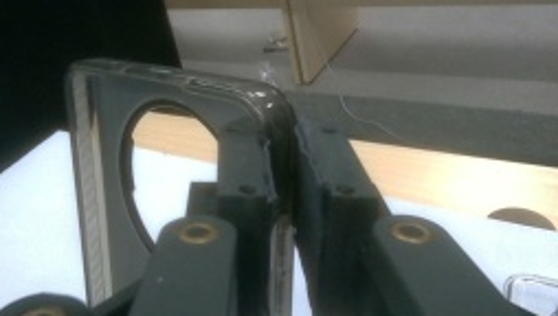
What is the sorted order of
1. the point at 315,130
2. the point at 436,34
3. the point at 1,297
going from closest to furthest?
the point at 315,130 → the point at 1,297 → the point at 436,34

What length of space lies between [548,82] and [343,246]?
1.90 metres

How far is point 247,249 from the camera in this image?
3.18 inches

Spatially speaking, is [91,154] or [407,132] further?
[407,132]

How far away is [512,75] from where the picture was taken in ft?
5.87

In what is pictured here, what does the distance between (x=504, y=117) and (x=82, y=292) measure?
1.53 metres

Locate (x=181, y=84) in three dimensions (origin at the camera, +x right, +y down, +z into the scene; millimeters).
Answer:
(-28, -21, 133)

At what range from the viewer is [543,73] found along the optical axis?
1766 millimetres

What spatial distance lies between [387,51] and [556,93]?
26.71 inches

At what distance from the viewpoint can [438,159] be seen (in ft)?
1.57

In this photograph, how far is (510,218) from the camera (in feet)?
1.31

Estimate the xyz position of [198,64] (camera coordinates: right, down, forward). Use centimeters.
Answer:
(-40.4, -46.9, 234.7)

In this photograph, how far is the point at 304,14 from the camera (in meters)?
1.85

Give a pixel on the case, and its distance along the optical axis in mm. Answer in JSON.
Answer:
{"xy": [97, 178], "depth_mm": 171}

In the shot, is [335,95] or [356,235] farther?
[335,95]

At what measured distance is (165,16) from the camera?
1.46 meters

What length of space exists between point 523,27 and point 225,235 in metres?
2.31

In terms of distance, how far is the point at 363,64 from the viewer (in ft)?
6.71
